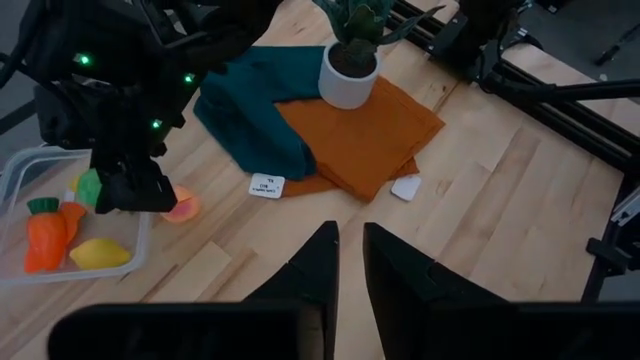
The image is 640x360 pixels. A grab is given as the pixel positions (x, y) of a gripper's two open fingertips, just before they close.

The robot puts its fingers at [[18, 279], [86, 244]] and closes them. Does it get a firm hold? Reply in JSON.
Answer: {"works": false, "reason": "blocked"}

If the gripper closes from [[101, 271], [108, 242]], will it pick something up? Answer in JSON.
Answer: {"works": false, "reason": "finger_hits_object"}

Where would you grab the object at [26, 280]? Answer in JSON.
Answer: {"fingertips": [[77, 291], [85, 266]]}

